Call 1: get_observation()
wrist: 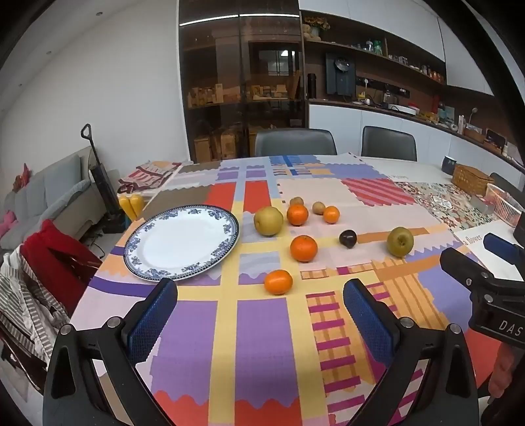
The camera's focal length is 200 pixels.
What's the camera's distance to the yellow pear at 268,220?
32.0 centimeters

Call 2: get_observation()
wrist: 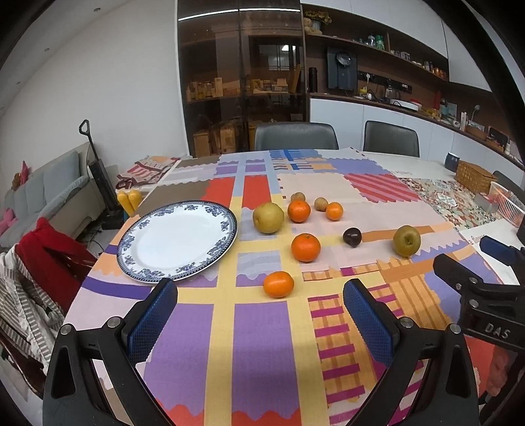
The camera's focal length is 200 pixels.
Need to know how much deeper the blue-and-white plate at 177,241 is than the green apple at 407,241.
7.2 centimeters

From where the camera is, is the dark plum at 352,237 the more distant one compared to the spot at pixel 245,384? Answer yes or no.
Yes

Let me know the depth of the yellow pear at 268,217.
30.1 centimeters

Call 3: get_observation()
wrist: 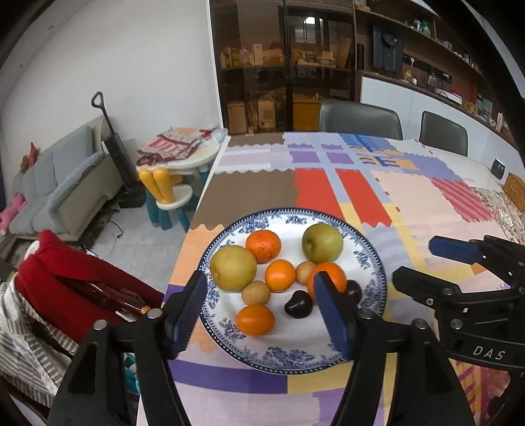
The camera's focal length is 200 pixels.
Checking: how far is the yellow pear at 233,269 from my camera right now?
18.6 centimeters

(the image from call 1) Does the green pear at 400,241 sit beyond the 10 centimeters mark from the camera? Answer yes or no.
Yes

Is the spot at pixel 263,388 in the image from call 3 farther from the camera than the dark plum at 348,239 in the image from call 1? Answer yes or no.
No

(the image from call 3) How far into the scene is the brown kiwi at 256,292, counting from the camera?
18.4 centimeters

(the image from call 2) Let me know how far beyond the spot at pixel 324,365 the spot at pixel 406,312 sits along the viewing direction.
3.0 centimeters

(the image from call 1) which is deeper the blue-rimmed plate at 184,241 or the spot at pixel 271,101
The spot at pixel 271,101

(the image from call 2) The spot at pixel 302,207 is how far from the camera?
32.9 centimeters

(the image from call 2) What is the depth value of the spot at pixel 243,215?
37.3 centimeters

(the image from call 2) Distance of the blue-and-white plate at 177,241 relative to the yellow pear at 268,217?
15.4 centimeters

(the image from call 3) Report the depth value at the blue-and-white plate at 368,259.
21.6 centimeters

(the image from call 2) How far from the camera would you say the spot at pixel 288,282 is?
21.7 centimeters

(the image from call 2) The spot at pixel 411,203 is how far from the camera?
39.0 centimeters

